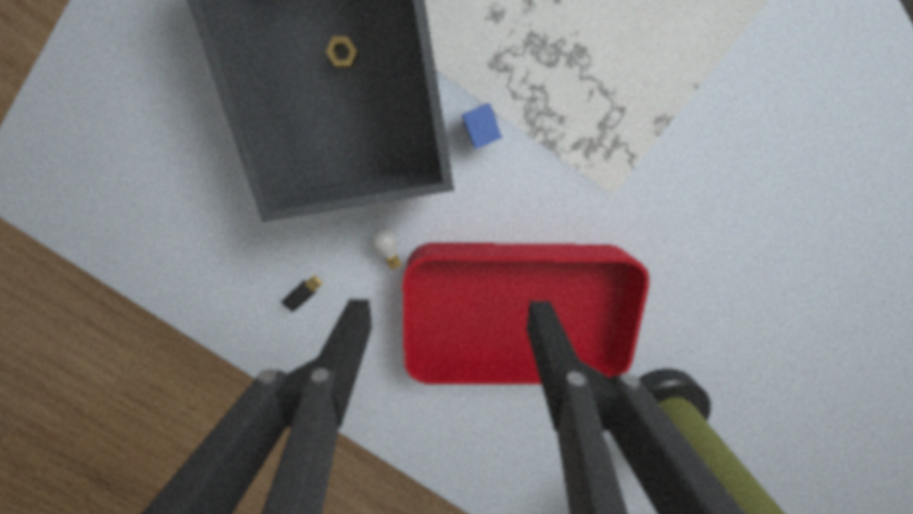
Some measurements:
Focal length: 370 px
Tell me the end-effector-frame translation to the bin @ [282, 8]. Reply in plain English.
12.5 cm to the left, 12.6 cm up and 19.7 cm forward.

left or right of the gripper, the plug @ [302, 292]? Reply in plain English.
Going by the photo, left.

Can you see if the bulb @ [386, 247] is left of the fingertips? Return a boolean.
true

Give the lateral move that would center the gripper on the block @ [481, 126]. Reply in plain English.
2.3 cm to the right to line up with the block @ [481, 126].

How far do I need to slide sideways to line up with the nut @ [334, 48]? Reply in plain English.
It comes to 8.8 cm to the left.

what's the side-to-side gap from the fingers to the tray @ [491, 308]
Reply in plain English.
3.9 cm to the right, approximately.

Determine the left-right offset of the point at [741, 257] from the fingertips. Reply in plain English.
27.9 cm to the right, more or less.

